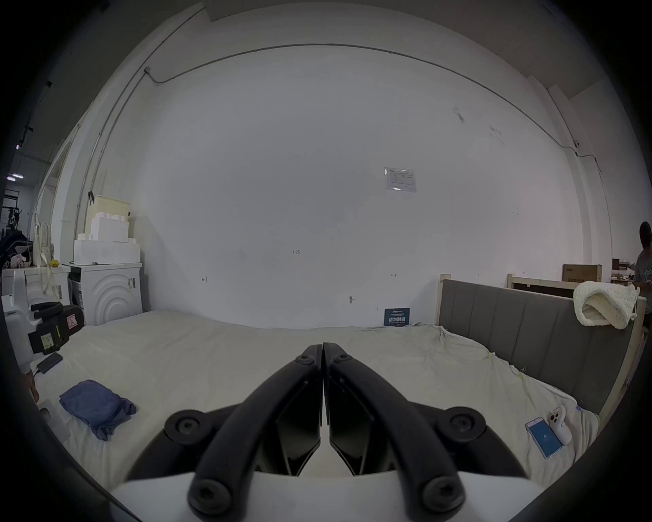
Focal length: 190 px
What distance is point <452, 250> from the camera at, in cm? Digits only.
118.4
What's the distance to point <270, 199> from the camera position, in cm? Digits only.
115.7
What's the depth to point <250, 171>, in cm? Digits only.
115.1
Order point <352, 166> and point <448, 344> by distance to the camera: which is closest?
point <448, 344>
